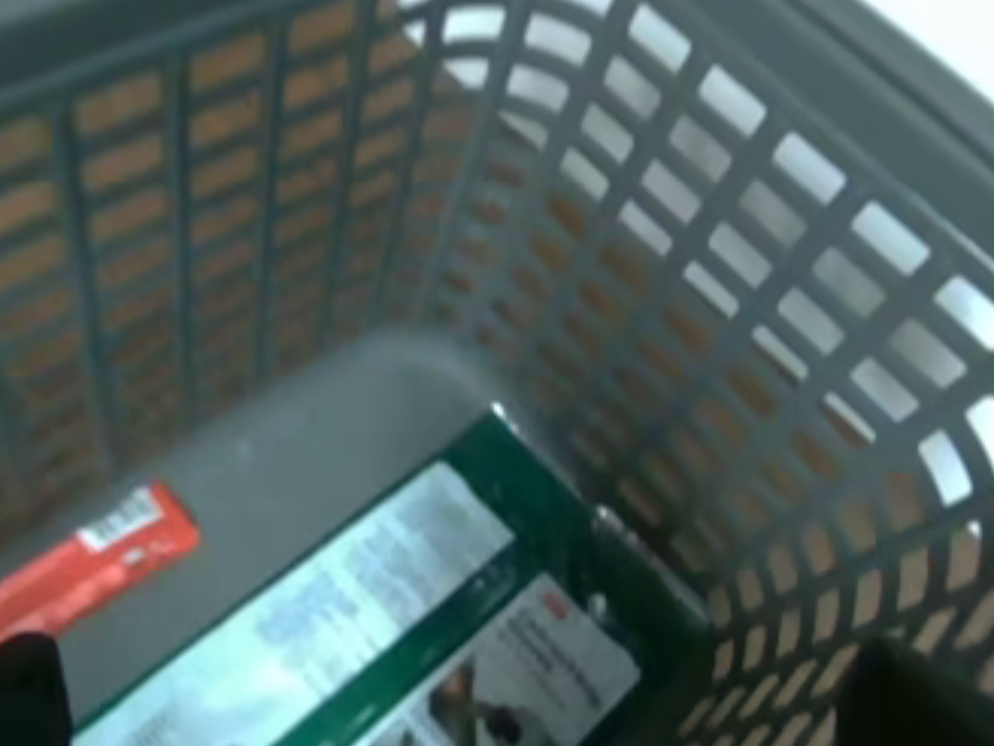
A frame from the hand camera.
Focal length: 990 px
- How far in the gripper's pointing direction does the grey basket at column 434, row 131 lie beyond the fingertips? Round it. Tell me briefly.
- 0.31 meters.
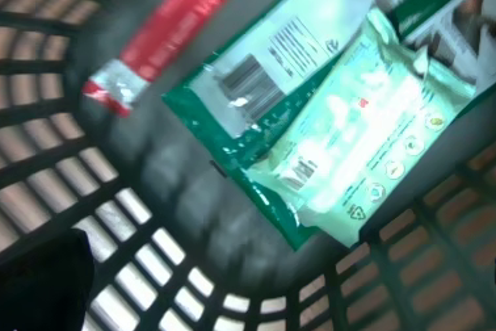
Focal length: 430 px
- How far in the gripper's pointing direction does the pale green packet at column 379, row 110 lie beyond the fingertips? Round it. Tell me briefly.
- 0.16 meters.
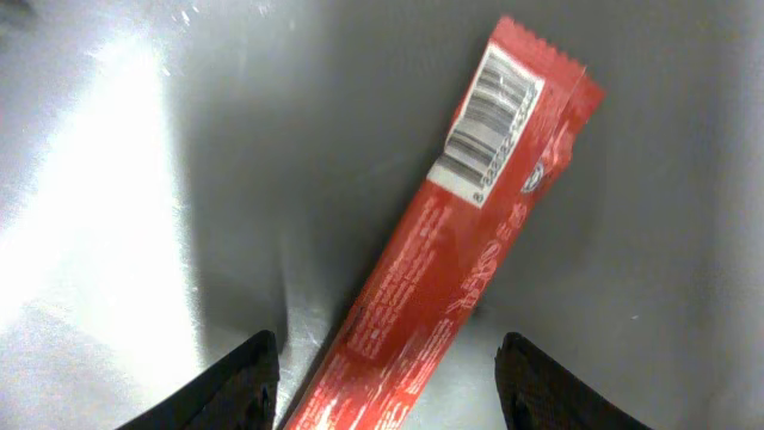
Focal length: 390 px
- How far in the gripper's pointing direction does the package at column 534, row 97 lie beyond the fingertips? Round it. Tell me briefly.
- 0.02 meters.
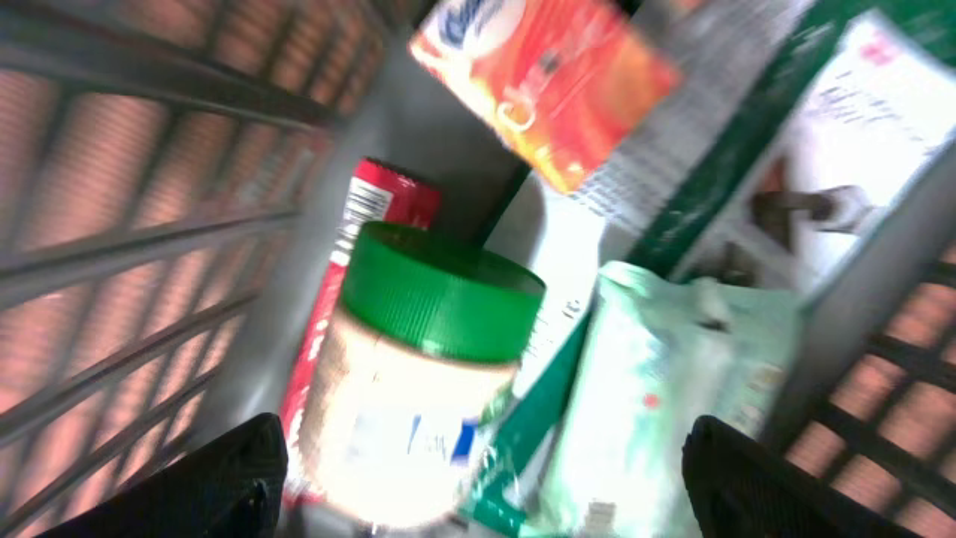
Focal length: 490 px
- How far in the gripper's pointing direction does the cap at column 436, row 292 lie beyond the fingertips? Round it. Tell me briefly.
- 0.05 meters.
